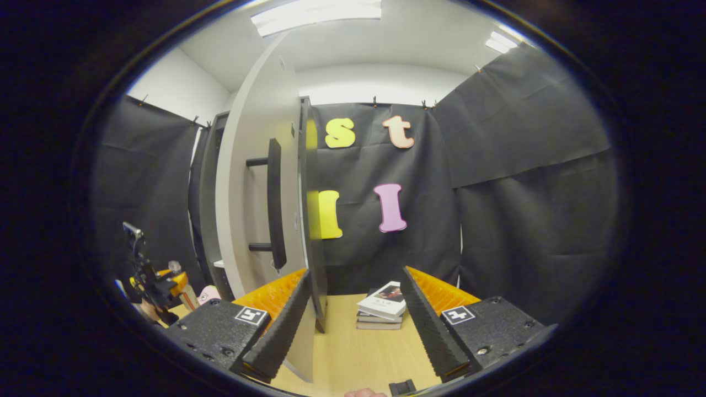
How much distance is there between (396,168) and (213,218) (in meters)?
0.95

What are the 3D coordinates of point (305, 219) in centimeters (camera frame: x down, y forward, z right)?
(5.4, 47.0, -13.5)

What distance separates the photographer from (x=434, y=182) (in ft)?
3.16

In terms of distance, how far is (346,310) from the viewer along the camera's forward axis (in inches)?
28.01

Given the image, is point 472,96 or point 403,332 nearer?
point 403,332

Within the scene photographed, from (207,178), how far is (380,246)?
89.9 centimetres

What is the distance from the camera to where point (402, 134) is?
1014 mm

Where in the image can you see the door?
[247,193]

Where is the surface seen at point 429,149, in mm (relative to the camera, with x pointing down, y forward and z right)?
(-376, 994, 468)

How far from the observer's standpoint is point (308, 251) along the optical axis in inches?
18.00

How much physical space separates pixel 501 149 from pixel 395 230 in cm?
74.4

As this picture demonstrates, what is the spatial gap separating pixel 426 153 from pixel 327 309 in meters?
1.15

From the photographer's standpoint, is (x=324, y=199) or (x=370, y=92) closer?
(x=324, y=199)

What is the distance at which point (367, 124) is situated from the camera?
3.474ft

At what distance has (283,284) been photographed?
11.4 cm

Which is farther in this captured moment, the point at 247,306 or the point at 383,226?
the point at 383,226

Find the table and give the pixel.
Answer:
(353, 353)

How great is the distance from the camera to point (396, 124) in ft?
3.38

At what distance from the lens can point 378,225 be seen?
3.143 ft
